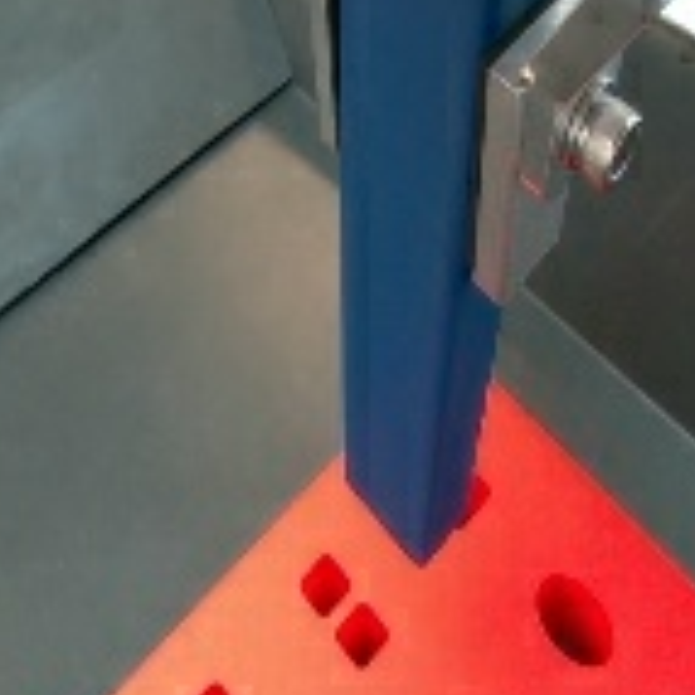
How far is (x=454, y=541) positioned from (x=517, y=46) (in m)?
0.255

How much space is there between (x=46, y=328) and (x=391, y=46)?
0.416 metres

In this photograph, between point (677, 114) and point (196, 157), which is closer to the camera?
point (677, 114)

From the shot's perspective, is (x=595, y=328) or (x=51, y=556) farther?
(x=595, y=328)

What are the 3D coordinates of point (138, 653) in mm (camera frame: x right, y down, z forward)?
(-104, 115, 386)

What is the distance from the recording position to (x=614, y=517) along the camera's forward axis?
1.133 ft

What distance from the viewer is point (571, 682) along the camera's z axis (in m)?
0.313

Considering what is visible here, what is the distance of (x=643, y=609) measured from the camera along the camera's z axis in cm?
32.4

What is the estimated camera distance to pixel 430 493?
18.9cm

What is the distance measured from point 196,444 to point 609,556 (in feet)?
0.758

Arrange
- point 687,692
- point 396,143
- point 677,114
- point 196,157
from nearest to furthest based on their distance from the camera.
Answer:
point 396,143 → point 687,692 → point 677,114 → point 196,157

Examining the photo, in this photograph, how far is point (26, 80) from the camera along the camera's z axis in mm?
511

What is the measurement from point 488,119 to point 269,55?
48.7 cm

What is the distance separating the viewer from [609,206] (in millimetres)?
414

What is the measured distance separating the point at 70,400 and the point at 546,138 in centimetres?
40.3

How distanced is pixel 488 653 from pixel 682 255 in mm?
192

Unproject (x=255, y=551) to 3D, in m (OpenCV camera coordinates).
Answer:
(-0.042, 0.070, 0.352)

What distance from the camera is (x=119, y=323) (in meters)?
0.488

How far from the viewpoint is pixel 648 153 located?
0.388 meters

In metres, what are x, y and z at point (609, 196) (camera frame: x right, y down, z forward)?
(0.146, -0.063, 0.412)

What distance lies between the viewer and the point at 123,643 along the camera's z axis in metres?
0.389

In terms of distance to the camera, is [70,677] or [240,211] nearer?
[70,677]

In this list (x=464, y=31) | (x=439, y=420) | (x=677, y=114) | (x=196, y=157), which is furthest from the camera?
(x=196, y=157)
